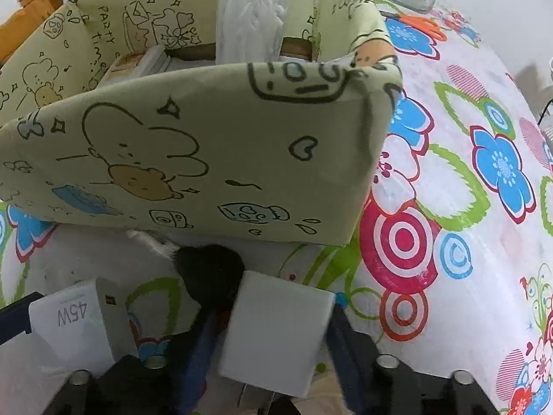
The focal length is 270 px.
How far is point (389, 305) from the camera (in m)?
0.124
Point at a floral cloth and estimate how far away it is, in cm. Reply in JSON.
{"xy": [458, 268], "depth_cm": 12.6}
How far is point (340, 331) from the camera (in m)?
0.094
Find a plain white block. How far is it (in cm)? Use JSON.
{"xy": [278, 323], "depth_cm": 10.2}
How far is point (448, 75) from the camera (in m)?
0.171
